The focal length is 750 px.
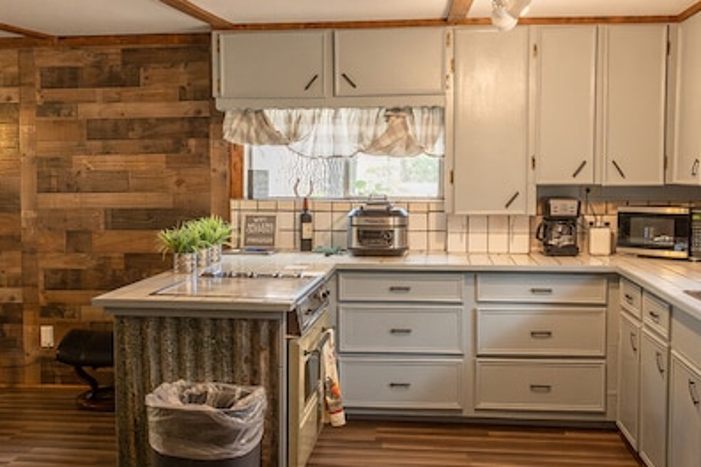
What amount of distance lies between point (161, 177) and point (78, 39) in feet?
3.20

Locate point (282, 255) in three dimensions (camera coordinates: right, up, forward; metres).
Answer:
(-0.39, -0.13, 4.32)

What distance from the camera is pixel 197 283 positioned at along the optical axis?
10.1 feet

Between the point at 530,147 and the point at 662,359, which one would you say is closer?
the point at 662,359

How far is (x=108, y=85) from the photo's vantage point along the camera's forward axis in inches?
181

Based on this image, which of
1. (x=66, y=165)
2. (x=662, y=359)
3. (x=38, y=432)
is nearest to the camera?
(x=662, y=359)

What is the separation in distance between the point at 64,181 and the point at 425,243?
227cm

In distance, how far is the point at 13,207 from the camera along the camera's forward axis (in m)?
4.75

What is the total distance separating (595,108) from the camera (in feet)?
13.5

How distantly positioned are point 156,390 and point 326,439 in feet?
4.78

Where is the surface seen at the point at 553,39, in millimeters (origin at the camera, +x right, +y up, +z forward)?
(1105, 1058, 4106)

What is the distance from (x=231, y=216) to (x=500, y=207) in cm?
162

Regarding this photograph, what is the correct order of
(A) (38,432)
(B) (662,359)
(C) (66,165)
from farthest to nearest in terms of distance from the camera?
(C) (66,165), (A) (38,432), (B) (662,359)

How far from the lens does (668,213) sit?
4.00 meters

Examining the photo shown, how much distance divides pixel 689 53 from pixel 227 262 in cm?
262

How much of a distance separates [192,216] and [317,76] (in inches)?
46.5

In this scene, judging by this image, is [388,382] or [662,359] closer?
[662,359]

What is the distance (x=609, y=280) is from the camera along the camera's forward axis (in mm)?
3870

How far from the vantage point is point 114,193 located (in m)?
4.65

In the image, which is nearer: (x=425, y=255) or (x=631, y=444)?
(x=631, y=444)

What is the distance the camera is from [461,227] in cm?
450

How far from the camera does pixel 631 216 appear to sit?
13.7 feet

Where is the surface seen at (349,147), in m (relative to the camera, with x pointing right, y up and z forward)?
(-0.01, 0.51, 4.46)
